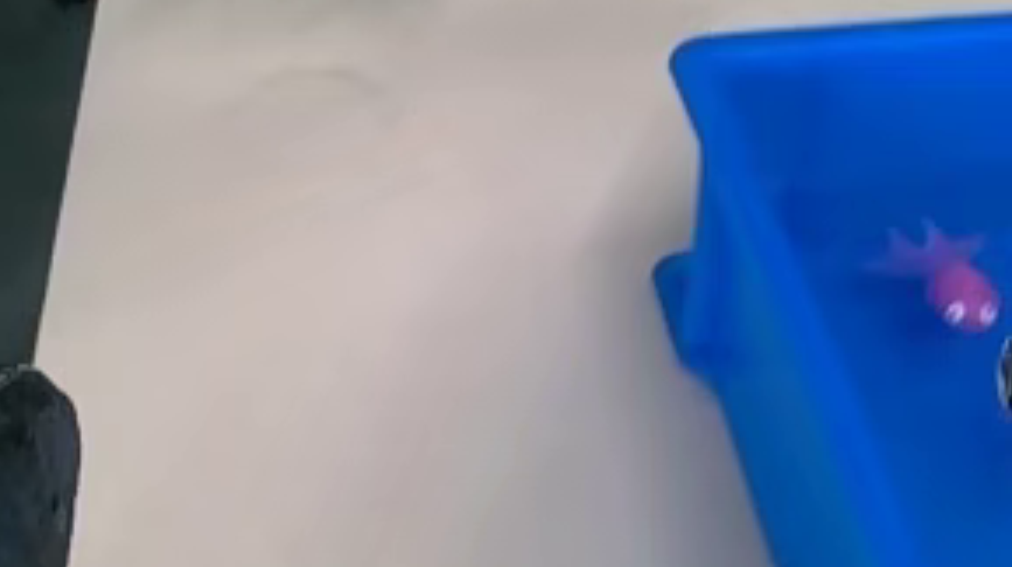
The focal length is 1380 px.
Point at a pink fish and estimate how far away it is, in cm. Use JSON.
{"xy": [961, 292], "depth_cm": 34.0}
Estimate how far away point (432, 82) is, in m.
0.447
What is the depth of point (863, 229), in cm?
35.4
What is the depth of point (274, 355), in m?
0.364
